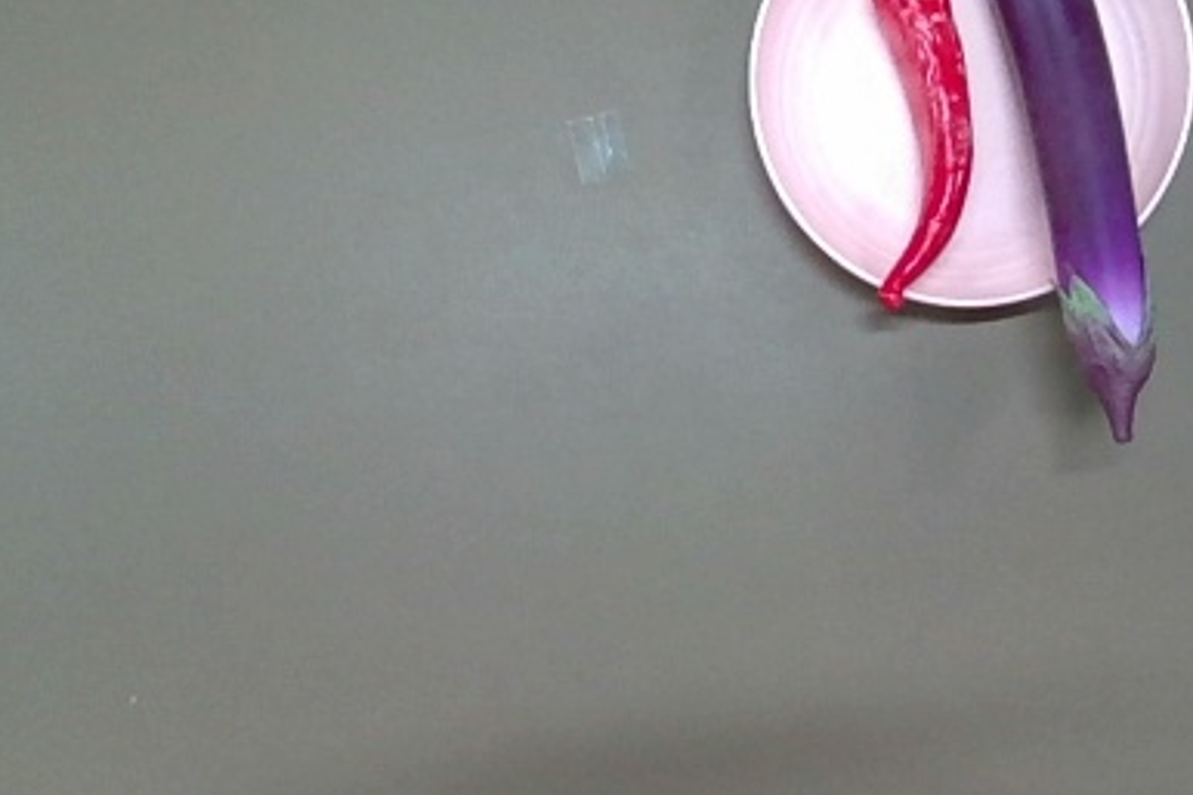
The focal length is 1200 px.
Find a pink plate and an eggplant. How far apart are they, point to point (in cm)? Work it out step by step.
Pink plate: at (826, 106), depth ≈ 54.5 cm
Eggplant: at (1046, 13), depth ≈ 50.7 cm
Gap across the image ≈ 9.3 cm
Depth gap = 54.5 - 50.7 = 3.8 cm
Straight-line distance = √(gap across the image² + depth gap²) = √(9.3² + 3.8²) = 10.0 cm
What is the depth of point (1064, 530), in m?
0.567
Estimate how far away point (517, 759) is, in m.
0.581
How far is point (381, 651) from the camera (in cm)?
57.7
